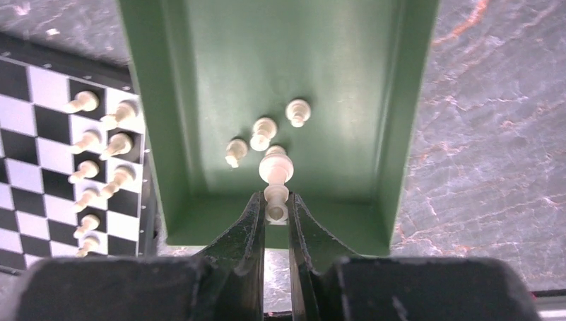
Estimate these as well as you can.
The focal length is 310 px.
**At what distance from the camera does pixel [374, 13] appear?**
Looks like 0.219 metres.

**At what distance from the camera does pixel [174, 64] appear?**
Looks like 0.243 metres.

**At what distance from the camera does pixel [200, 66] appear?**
Looks like 0.244 metres.

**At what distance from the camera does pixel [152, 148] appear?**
Looks like 0.216 metres.

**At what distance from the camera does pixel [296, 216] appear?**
Looks like 0.109 metres.

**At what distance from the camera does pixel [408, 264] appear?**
Looks like 0.034 metres.

